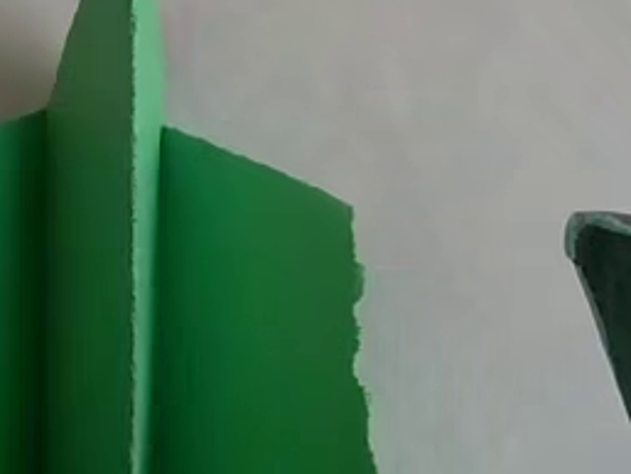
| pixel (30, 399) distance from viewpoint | 14.2 centimeters. |
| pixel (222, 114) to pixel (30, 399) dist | 7.4 centimeters. |
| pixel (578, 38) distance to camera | 22.4 centimeters. |
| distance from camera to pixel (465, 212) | 19.2 centimeters. |
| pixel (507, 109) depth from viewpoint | 20.7 centimeters. |
